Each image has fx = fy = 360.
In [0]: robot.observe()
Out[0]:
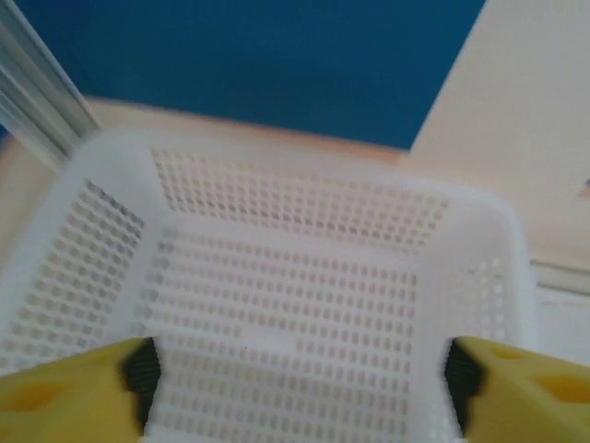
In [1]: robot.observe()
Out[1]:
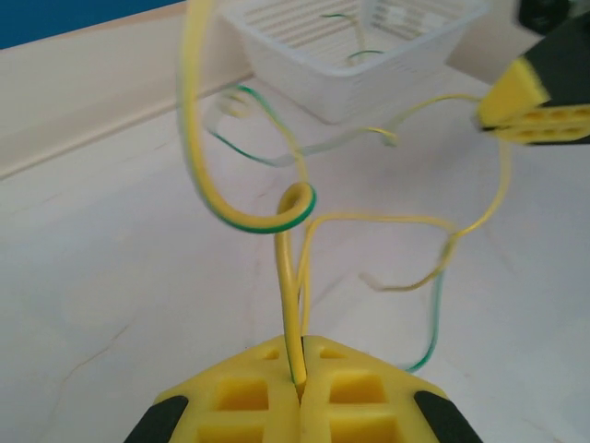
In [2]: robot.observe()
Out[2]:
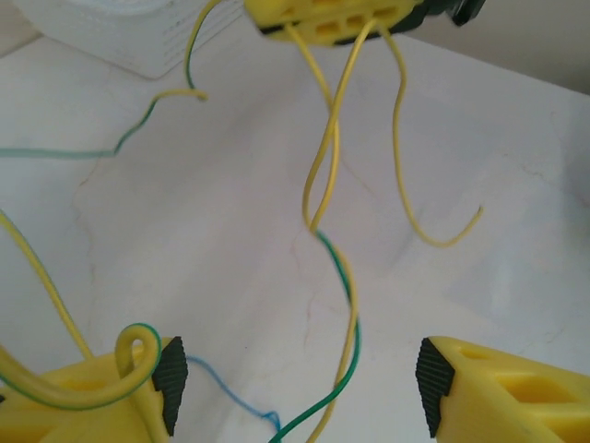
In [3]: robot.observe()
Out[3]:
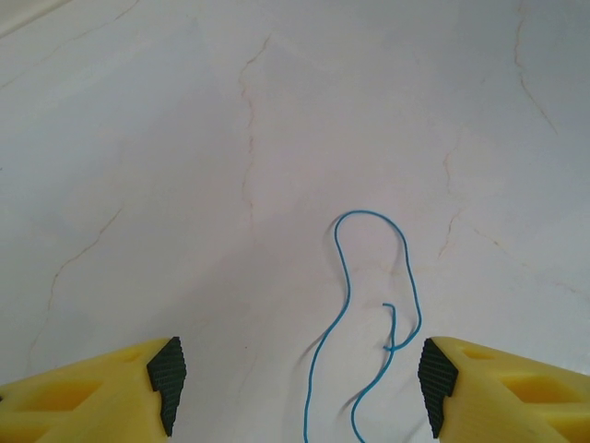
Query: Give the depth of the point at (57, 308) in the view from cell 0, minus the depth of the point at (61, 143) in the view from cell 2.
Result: -0.107 m
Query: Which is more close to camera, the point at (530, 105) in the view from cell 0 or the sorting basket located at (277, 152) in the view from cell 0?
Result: the point at (530, 105) in the view from cell 0
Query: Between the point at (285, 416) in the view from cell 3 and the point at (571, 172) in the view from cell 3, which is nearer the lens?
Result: the point at (285, 416) in the view from cell 3
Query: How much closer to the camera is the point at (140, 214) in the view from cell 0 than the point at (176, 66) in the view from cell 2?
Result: 0.121 m
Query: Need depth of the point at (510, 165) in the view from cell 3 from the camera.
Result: about 0.295 m
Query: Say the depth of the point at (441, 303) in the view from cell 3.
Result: about 0.251 m
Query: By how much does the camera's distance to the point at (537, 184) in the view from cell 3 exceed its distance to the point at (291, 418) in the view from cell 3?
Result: about 0.060 m
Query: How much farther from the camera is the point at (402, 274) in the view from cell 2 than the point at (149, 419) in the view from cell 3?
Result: 0.236 m
